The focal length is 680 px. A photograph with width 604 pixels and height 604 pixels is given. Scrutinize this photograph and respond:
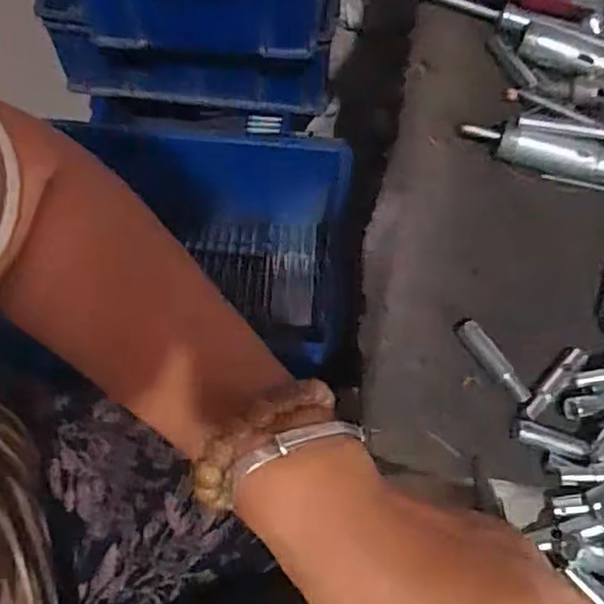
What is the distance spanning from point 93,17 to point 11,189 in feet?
2.23

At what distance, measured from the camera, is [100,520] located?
459 millimetres

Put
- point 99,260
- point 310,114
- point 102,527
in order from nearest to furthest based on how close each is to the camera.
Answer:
1. point 99,260
2. point 102,527
3. point 310,114

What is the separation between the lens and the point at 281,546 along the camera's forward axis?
0.26 m

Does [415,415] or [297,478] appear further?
[415,415]

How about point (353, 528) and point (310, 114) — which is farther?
point (310, 114)

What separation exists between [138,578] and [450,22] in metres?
0.44

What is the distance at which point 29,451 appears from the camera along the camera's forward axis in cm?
45.7

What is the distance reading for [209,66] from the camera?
948 mm

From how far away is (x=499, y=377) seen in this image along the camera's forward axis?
0.35 meters

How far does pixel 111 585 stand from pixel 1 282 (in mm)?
248

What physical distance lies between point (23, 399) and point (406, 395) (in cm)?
29.5

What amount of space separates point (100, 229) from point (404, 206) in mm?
171

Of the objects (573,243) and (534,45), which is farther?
(534,45)

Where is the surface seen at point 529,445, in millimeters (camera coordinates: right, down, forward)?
(114, 72, 339)

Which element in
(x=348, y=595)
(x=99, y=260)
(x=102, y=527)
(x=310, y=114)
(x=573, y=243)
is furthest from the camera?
(x=310, y=114)

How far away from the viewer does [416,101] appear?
428 millimetres

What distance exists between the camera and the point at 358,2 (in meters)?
1.22

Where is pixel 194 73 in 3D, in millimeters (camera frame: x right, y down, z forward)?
(-150, -318, 968)

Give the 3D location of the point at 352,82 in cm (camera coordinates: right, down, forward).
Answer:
(9.8, -42.6, 134.6)

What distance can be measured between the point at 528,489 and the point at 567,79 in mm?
275

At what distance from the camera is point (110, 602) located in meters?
0.45

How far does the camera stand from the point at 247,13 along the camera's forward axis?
820mm
